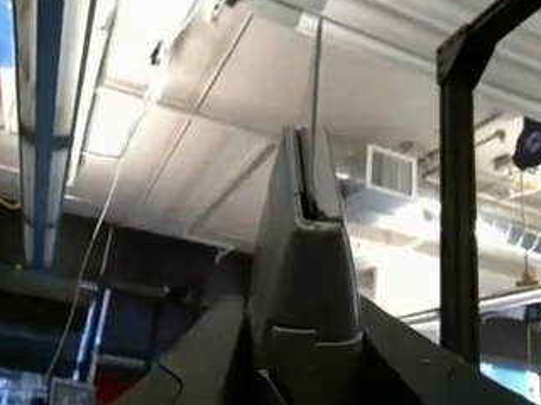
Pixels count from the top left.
Q: Check which of the spot at (161, 39) and the spot at (506, 98) is farther from the camera.
A) the spot at (506, 98)
B) the spot at (161, 39)
A: B)
Q: Would you say the spot at (354, 154) or the spot at (240, 179) is farther from the camera?
A) the spot at (240, 179)
B) the spot at (354, 154)
A: A)
Q: Camera-to-spot at (180, 245) range?
A) 5.32 m
B) 2.08 m
C) 3.33 m
D) 1.31 m
A: A)
Q: Please tell me the depth of the spot at (136, 247) as seen from the camera.
A) 2.90 m
B) 5.20 m
A: B)
Q: At what distance from the camera does the spot at (235, 75) appear?
A) 6.18 m
B) 8.75 m
C) 3.08 m
D) 4.36 m
A: C)
Q: What's the spatial distance between the spot at (161, 39) and the spot at (354, 154)?
A) 1.38 m
B) 2.29 m
A: A)
Q: Using depth, how far is the spot at (506, 98) from the spot at (235, 75)?
A) 0.39 m
B) 0.74 m
C) 1.40 m
D) 2.65 m
A: C)
